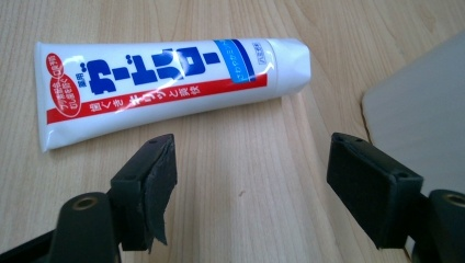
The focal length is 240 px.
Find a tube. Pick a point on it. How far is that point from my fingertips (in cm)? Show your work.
Where the fingertips would meet: at (250, 145), depth ~ 11.2 cm
Tube: at (165, 82), depth ~ 12.4 cm
Forward = object depth - fingertip depth = 12.4 - 11.2 = 1.2 cm
Right of the fingertips ~ -4.4 cm
Down from the fingertips ~ -3.2 cm
Distance = sqrt(forward**2 + right**2 + down**2) = sqrt(1.2**2 + (-4.4)**2 + (-3.2)**2) = 5.6 cm
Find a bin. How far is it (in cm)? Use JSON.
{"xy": [421, 126], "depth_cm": 14.5}
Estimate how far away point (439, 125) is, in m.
0.136
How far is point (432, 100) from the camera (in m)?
0.139
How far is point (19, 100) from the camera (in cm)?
12.7
